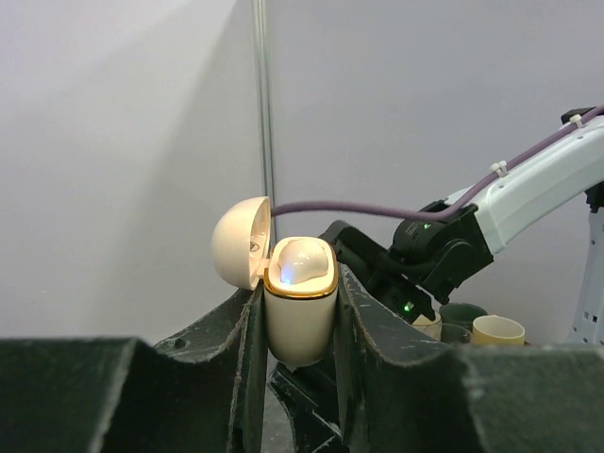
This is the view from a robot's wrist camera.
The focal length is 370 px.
**Ranking pixel <258, 101> and pixel <158, 357> by distance from the camera, which comes out farther? Answer in JSON.**
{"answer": "pixel <258, 101>"}

**How far is pixel <258, 101> away from pixel <268, 177>, in centimeters? Round it. Answer in JSON.**
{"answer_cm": 21}

**Any idea how far pixel <554, 316> is from pixel <158, 357>, in centimeters? Round it. Answer in JSON.**
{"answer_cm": 87}

**Report the depth value at pixel <554, 316>. In centimeters, please. Round it. Answer in JSON.**
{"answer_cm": 73}

**Depth to pixel <268, 177>, please. In centimeters, please. Round it. Answer in JSON.**
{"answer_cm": 105}

**Would pixel <501, 228> be more than 60 centimetres from the camera in this shot? Answer in JSON.**
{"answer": false}

**Which has the larger distance to the camera, pixel <415, 209> or pixel <45, 216>? Answer in JSON.**
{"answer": "pixel <415, 209>"}

